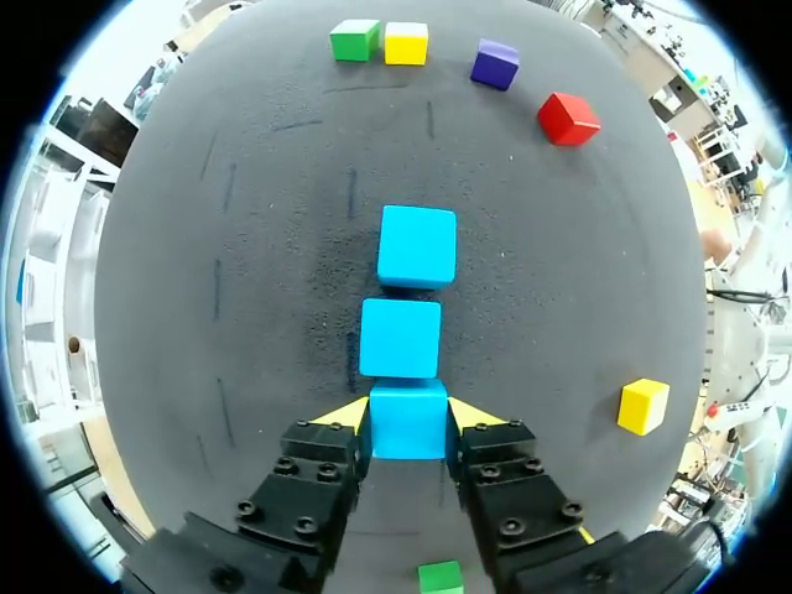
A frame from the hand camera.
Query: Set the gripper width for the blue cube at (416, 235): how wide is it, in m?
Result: 0.030m.
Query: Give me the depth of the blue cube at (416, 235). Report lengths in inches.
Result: 3.9in.
